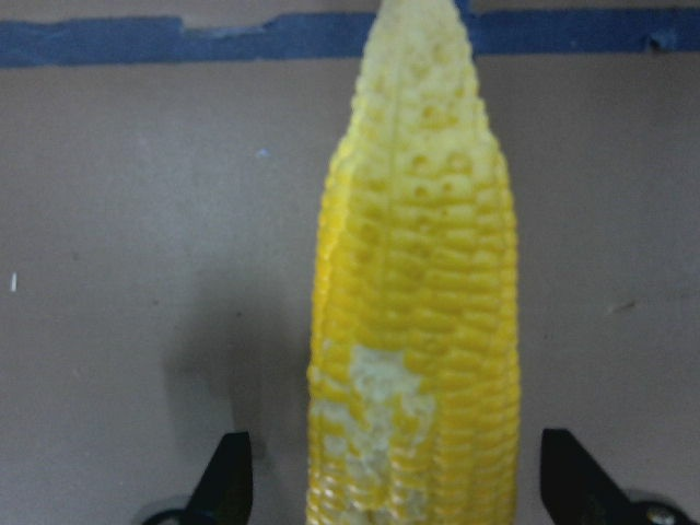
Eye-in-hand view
The camera sees the surface at [249, 22] at a depth of 11.9 cm.
Seen from the camera, the surface at [353, 354] lies at a depth of 9.8 cm.
A straight line from the surface at [511, 244] to the surface at [668, 124] would be 6.6 cm long.
As the crow flies, the surface at [563, 490] to the surface at [538, 108] is 9.3 cm.
The surface at [538, 108] sits 12.9 cm from the camera.
Looking at the surface at [563, 490] and the surface at [273, 413], the one further back is the surface at [273, 413].
The z-distance from the camera to the surface at [511, 244] is 10.6 cm.
